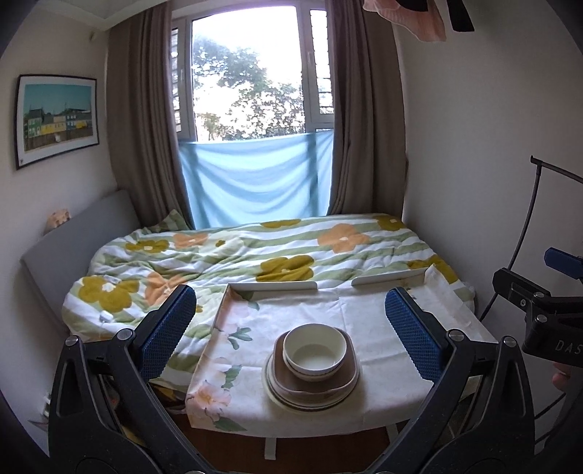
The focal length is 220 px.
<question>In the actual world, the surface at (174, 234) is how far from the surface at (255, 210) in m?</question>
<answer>About 0.67 m apart.</answer>
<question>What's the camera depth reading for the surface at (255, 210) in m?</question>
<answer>Somewhere near 1.77 m.</answer>
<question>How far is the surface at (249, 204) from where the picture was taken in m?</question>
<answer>1.74 m or so.</answer>
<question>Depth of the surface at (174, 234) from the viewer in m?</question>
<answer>1.38 m.</answer>
